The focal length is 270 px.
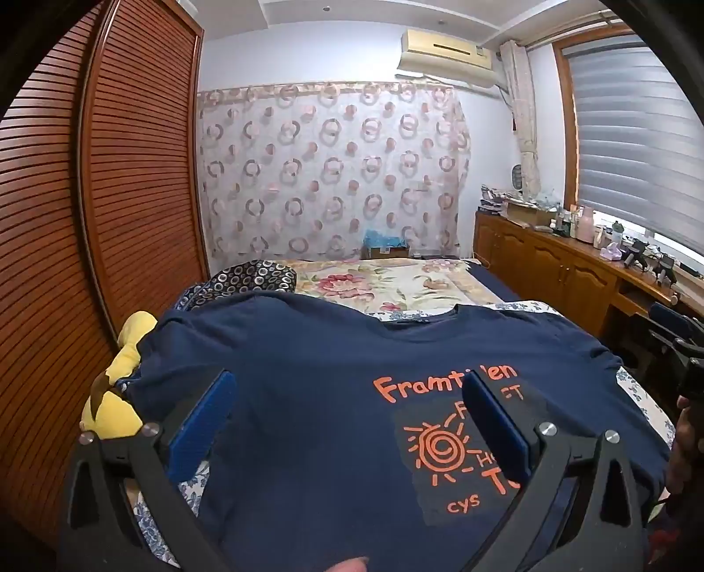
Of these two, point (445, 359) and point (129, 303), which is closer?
point (445, 359)

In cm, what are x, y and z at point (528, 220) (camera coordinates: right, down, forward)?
(123.4, -49.4, 151.2)

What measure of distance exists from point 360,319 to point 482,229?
2.117 metres

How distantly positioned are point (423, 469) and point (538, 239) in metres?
1.751

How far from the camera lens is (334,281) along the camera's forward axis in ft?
4.330

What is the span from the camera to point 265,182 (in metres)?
1.894

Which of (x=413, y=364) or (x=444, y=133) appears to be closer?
(x=413, y=364)

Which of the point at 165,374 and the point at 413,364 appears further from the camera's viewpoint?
the point at 413,364

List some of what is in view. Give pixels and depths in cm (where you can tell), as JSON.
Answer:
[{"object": "slatted wardrobe", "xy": [88, 198]}, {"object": "navy T-shirt", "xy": [307, 374], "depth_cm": 28.1}, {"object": "yellow plush toy", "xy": [116, 417]}]

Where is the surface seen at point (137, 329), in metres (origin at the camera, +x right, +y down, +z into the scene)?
(-0.452, 0.079, 0.444)

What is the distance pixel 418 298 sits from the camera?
1134mm

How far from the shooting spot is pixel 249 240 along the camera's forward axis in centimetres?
205.5

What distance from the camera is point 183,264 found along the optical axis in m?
0.989

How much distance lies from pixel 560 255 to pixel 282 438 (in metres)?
1.683

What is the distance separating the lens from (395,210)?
2092mm

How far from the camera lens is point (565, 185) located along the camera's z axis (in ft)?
4.621

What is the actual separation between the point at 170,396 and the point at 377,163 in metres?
2.093

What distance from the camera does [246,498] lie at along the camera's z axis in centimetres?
15.7
